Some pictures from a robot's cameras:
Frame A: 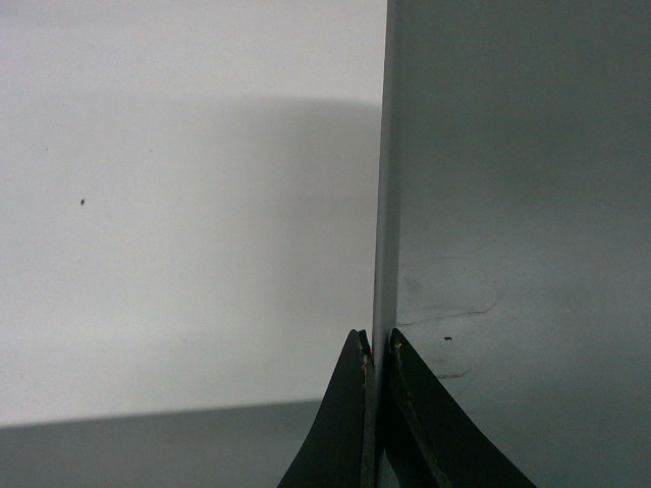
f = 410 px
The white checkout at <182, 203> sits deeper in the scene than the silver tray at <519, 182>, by 126 millimeters.
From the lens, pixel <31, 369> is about 197 millimeters away.
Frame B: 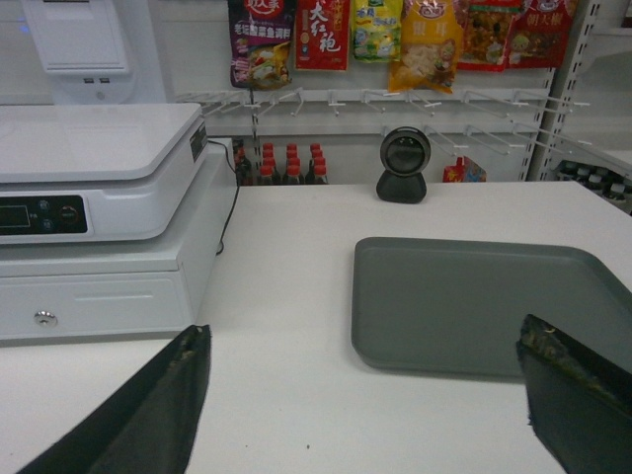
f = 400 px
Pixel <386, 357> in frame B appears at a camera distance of 411 millimeters.
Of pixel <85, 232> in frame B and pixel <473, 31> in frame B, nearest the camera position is pixel <85, 232> in frame B.
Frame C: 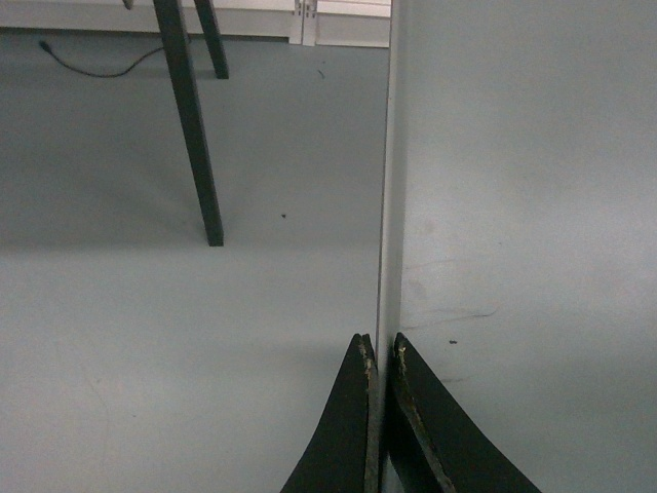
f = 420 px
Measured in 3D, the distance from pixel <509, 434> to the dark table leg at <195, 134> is 820 millimeters.
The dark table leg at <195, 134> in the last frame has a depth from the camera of 804 millimeters.
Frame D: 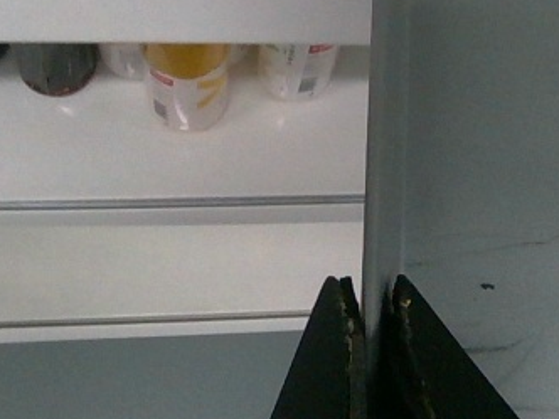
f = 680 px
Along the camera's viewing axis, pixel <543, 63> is 112 millimeters out.
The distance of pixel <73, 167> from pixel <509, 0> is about 488 millimeters.
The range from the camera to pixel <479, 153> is 108 millimeters.
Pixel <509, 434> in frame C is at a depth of 102 millimeters.
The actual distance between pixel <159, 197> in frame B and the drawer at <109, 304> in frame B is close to 122 millimeters.
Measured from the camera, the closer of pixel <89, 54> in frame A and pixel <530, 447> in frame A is pixel <530, 447> in frame A.
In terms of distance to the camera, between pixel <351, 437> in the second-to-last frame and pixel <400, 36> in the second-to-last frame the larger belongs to pixel <400, 36> in the second-to-last frame.
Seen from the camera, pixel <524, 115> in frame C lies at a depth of 128 millimeters.
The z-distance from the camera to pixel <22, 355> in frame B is 412 millimeters.
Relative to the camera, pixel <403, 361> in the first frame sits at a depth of 83 millimeters.
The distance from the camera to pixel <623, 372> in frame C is 113 millimeters.
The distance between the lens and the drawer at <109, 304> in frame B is 400 millimeters.
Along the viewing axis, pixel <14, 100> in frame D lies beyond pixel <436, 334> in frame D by 487 millimeters.
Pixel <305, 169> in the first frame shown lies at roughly 259 millimeters from the camera.
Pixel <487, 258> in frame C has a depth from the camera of 108 millimeters.
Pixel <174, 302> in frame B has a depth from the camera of 406 millimeters.
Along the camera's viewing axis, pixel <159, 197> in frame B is 385 millimeters out.
